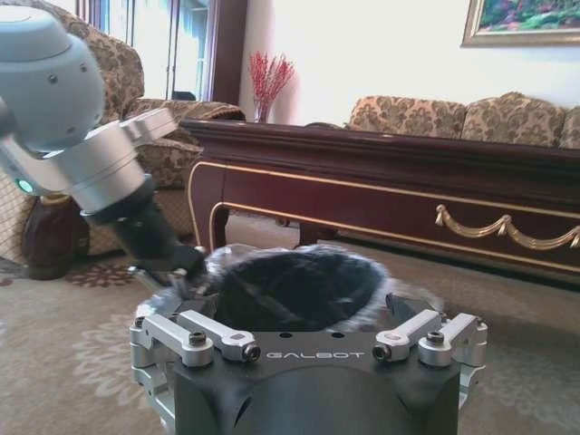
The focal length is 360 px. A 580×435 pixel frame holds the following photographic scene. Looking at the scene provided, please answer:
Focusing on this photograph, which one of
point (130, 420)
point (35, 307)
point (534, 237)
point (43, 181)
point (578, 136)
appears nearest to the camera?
point (43, 181)

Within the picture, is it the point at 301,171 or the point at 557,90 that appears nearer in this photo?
the point at 301,171

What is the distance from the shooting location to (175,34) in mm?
3021

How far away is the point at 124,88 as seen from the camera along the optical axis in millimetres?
1827

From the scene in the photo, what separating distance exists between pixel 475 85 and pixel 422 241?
2.29 m

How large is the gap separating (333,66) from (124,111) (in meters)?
1.76

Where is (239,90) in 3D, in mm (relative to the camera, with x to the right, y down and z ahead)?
(-419, -1196, 3239)

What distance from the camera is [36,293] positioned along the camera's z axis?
968 mm

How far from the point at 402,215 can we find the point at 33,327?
2.806 ft

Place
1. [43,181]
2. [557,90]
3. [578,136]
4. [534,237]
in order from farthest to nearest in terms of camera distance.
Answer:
[557,90], [578,136], [534,237], [43,181]

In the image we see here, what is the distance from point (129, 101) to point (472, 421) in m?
1.95

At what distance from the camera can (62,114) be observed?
10.32 inches

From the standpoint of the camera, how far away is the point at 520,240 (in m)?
0.64

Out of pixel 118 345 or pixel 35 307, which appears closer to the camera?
pixel 118 345

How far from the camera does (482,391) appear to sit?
0.76 metres

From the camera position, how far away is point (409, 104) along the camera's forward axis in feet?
7.86

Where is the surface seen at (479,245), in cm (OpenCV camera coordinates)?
(36.7, 4.6, 66.6)

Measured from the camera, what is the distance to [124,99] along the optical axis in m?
1.82

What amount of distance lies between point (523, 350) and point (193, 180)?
1012 mm

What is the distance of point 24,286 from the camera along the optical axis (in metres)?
1.00

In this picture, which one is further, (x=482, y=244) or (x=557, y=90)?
(x=557, y=90)

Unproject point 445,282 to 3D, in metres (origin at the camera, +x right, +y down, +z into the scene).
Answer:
(0.689, 0.266, 1.521)

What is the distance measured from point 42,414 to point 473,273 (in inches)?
69.10
